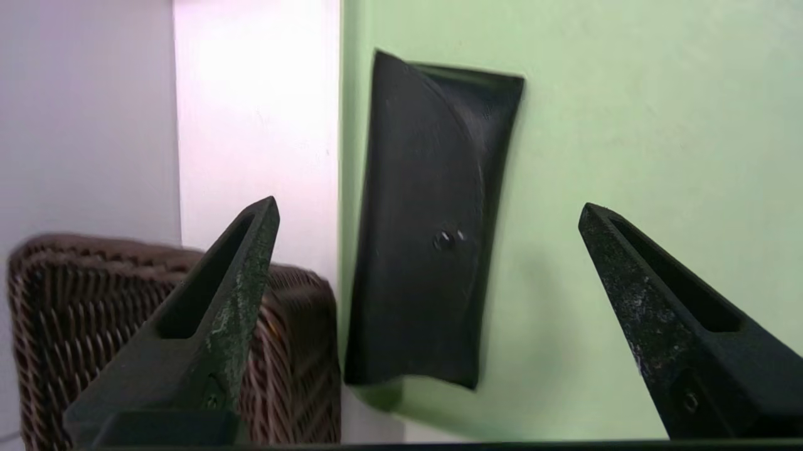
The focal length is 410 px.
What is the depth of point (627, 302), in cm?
9.7
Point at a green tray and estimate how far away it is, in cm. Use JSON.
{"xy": [659, 130], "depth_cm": 17.3}
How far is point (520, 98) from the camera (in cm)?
18.8
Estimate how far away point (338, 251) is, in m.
0.255
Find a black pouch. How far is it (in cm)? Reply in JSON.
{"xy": [441, 107], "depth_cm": 18.1}
